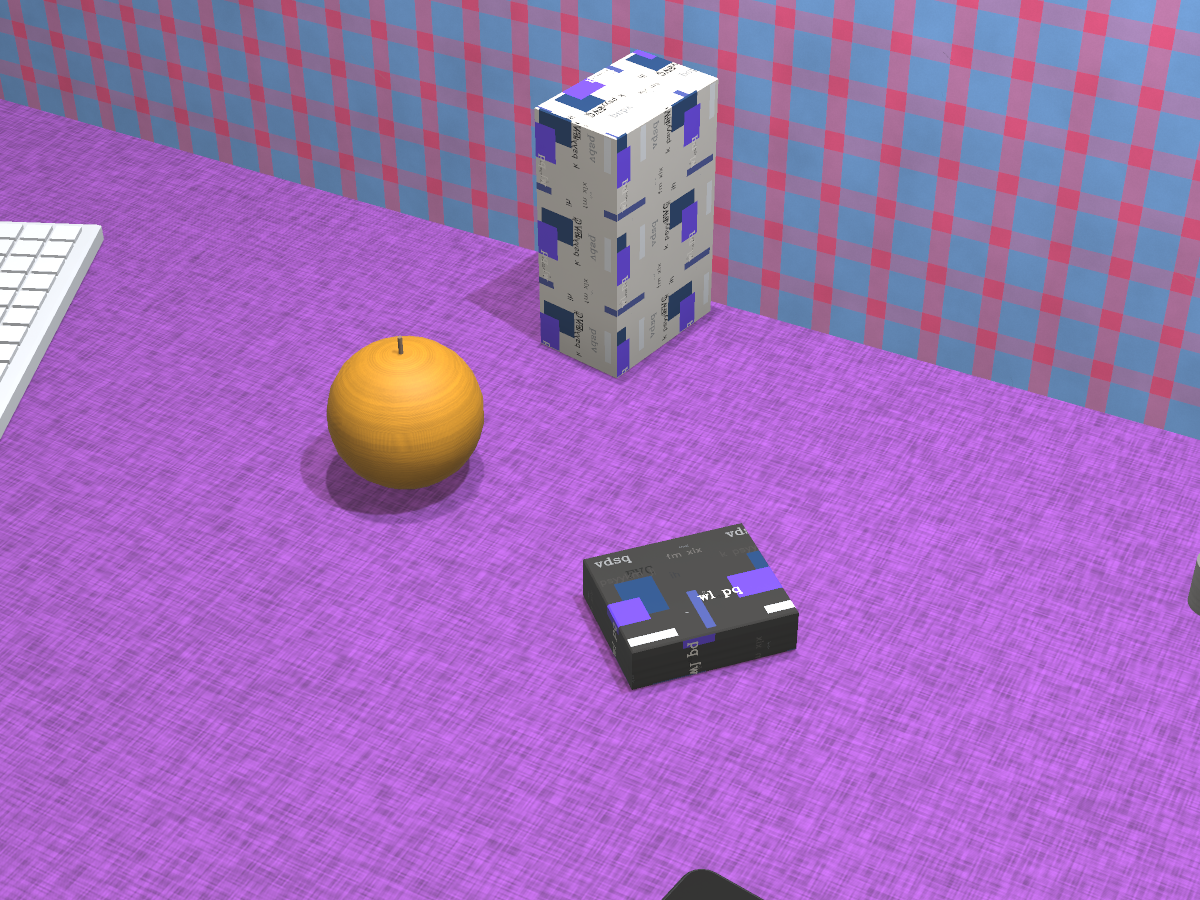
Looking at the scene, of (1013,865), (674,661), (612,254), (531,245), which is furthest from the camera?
(531,245)

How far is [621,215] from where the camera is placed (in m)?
1.10

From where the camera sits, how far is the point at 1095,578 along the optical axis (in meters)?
1.02

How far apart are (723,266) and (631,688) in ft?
1.75

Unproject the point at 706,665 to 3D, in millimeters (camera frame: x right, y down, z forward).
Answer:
(51, 104, 966)

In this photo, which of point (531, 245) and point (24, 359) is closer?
point (24, 359)

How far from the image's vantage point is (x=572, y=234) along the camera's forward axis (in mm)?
1128

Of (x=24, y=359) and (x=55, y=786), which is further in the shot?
(x=24, y=359)

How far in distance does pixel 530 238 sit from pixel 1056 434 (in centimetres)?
51.2

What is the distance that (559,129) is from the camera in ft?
3.59

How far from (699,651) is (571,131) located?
306 millimetres

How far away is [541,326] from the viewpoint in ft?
3.89

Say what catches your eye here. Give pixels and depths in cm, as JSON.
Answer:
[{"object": "box", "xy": [625, 209], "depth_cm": 110.1}]

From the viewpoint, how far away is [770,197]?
137.4cm

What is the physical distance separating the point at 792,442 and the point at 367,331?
0.27 metres

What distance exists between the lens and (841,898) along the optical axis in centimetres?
85.8

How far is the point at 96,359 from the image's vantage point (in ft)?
3.88

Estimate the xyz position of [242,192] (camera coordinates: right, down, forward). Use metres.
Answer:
(-0.239, -0.172, 1.337)
